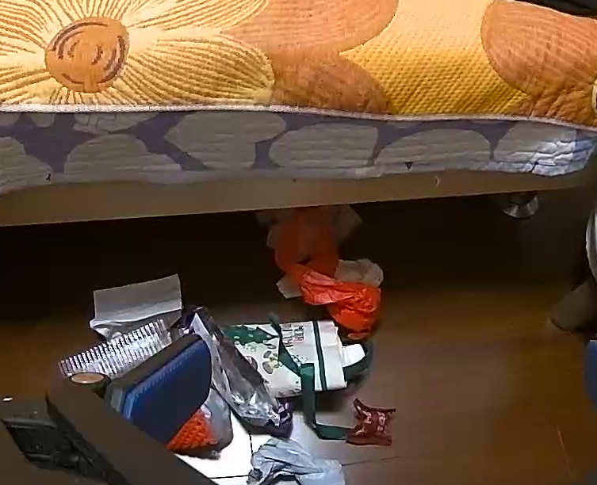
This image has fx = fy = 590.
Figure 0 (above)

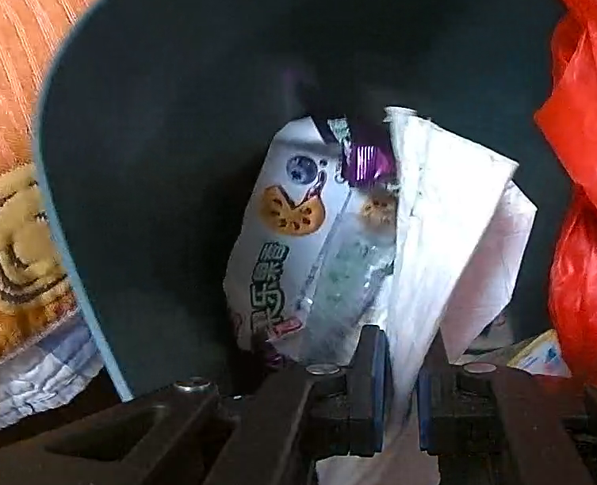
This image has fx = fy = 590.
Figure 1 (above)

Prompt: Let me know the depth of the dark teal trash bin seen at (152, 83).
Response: 209 mm.

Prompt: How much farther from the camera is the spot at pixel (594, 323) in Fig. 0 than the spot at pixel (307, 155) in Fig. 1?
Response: 502 mm.

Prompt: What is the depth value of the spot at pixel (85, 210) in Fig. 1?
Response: 171 mm.

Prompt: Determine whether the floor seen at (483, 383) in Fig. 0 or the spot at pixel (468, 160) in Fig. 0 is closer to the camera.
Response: The spot at pixel (468, 160) in Fig. 0.

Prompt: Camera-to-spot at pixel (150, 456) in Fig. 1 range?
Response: 74 mm.

